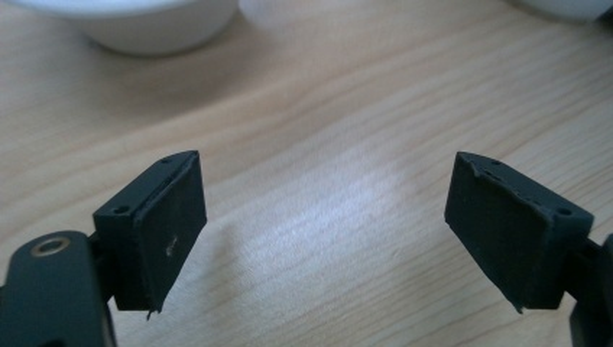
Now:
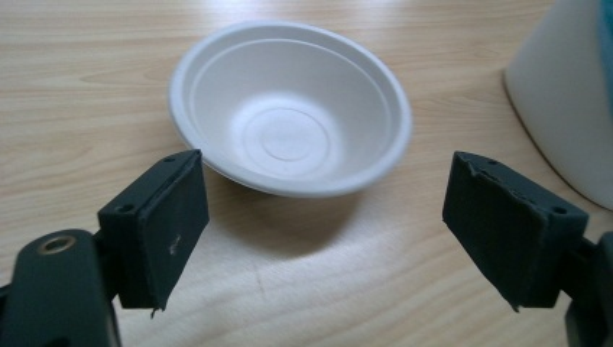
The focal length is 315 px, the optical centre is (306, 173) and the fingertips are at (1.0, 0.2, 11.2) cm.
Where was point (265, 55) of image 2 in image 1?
out of view
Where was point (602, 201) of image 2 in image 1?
[567, 12]
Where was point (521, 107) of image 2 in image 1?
out of view
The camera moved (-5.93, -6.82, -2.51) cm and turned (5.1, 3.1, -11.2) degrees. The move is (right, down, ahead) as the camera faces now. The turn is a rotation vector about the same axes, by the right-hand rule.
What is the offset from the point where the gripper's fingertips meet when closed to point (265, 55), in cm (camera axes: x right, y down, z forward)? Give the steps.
Match in image 1: out of view, so can't triangulate
Estimated depth: about 20.4 cm
Right of the camera = (x - centre x) * depth / focal length = (265 - 306) * 20.4 / 315 = -2.7 cm
Down from the camera = (y - centre y) * depth / focal length = (55 - 173) * 20.4 / 315 = -7.6 cm
From the fingertips = (right, down, depth) - fingertips = (-2.7, -7.6, 20.4) - (1.0, 0.2, 11.2) = (-3.7, -7.8, 9.2) cm
Is that point where the fingertips would close? no
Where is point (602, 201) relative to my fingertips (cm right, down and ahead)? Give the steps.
Match in image 1: (567, 12)
Lens distortion: small
Corrected for the turn = (567, 12) rotated by (-5.1, -3.1, 11.2) degrees = (553, 99)
Shift in y = 99 - 201 = -102 px
Pixels from centre = 99 - 173 = -74 px
Depth = (focal length * move down - pixels from centre * move ahead) / shift = (315 * (-6.82) - (-74) * (-2.51)) / (-102) = (-2148.3 - 185.74) / (-102) = -2334.04 / (-102) = 22.9 cm
Right of the camera: about 21.7 cm
Down from the camera: about 2.1 cm
From the fingertips = (right, down, depth) - fingertips = (21.7, 2.1, 22.9) - (1.0, 0.2, 11.2) = (20.7, 1.9, 11.7) cm
Is that point where the fingertips would close? no
